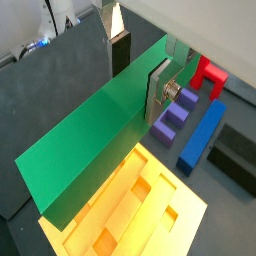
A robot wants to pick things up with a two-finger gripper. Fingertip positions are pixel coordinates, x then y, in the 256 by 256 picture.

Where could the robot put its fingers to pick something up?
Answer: [[192, 129], [211, 145]]

